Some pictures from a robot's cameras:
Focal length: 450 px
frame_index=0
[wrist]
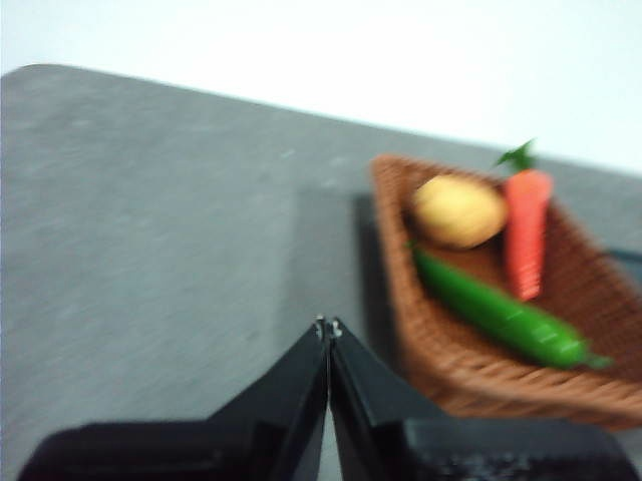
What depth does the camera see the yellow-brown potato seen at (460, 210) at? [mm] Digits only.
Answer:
396
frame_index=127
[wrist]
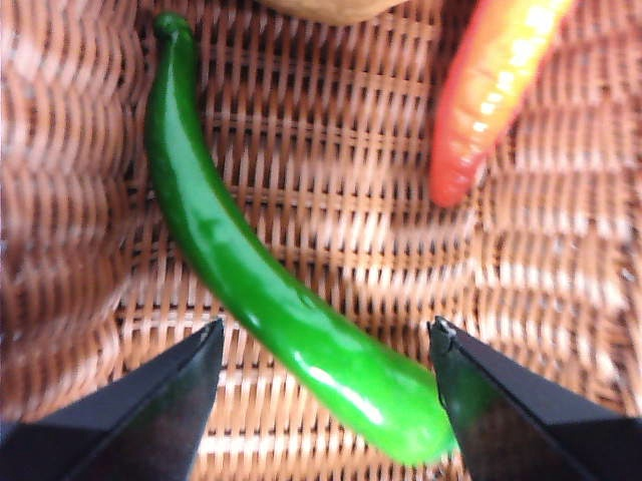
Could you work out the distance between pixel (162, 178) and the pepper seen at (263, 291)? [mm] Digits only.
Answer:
45
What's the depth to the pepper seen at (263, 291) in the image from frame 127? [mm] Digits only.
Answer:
136
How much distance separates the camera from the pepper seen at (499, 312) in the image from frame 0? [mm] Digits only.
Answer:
317
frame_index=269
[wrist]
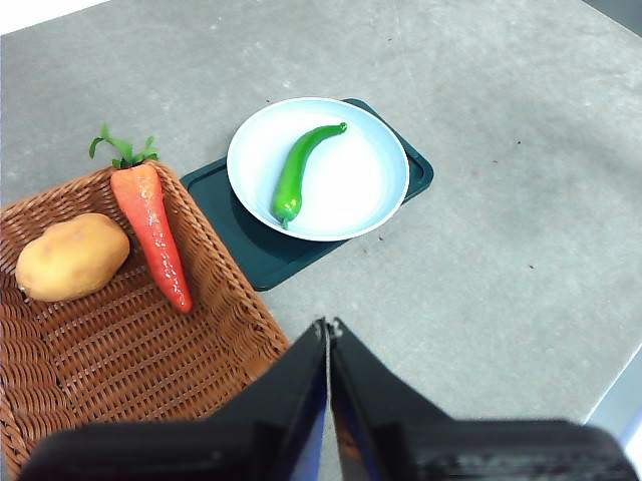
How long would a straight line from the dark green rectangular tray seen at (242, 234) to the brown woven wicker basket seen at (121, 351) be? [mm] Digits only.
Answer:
157
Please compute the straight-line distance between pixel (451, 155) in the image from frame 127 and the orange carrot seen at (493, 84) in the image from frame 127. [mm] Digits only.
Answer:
27
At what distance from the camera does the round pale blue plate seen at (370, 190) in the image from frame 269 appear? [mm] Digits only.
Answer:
522
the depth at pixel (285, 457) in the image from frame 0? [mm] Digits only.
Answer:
74
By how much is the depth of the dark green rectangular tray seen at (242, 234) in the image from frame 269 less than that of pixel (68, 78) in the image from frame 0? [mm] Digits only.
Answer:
148
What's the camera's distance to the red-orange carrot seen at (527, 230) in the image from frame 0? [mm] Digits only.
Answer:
412
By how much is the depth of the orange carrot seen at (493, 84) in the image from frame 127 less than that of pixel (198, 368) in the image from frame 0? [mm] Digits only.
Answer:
113
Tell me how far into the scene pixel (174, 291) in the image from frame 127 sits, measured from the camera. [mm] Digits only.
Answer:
155
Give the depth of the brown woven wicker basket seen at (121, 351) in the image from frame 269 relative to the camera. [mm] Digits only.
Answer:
388
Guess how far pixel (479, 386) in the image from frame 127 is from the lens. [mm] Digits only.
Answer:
100
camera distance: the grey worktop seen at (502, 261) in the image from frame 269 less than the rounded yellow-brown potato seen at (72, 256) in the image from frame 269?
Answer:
No
